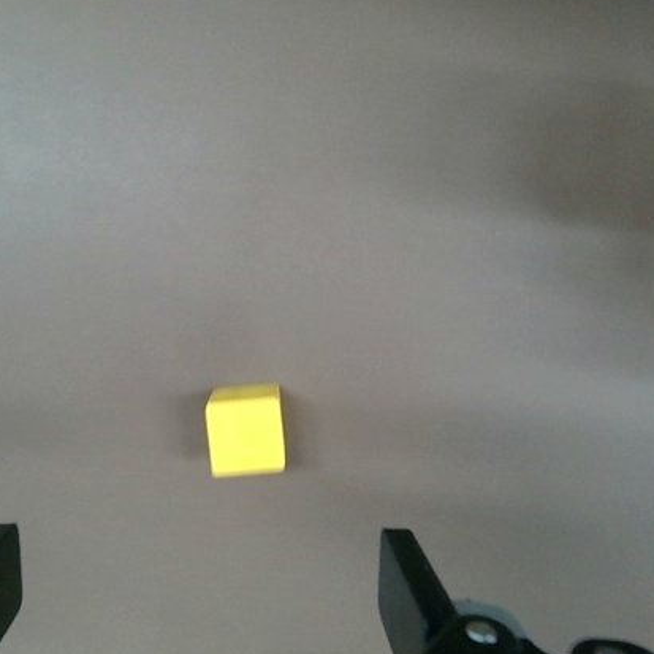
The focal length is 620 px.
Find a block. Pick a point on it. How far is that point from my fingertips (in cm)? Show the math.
Where the fingertips would meet: at (205, 543), depth ≈ 16.4 cm
Block: at (244, 414), depth ≈ 40.9 cm
Ahead = object depth − fingertip depth = 40.9 − 16.4 = 24.5 cm
Right of the fingertips ≈ 1.0 cm
Down from the fingertips ≈ 0.2 cm
Total distance = √(ahead² + right² + down²) = √(24.5² + 1.0² + 0.2²) = 24.5 cm
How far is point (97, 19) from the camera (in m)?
0.43
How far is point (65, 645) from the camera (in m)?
0.48
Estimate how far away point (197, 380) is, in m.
0.46
